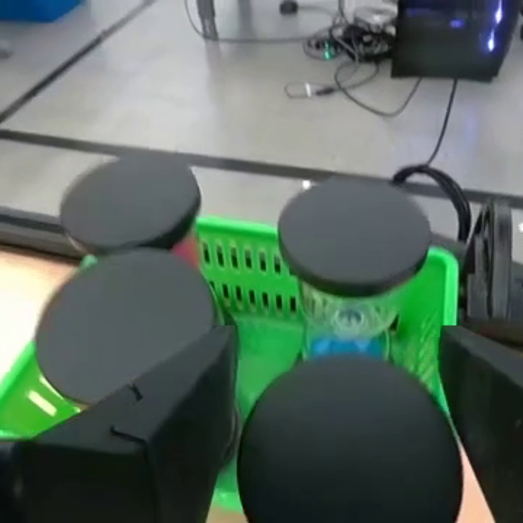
> Would the black round lid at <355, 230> need a longer hook than the dark round cap at <349, 456> to pull it in to the camera?
Options: no | yes
yes
> The black round lid sits toward which compass direction, east or west, if this photo was taken with the camera level and looking north?
Options: west | east
east
> If I poke the dark round cap at <349, 456> on its left side, will it slide toward the centre of the photo?
Options: no | yes
no
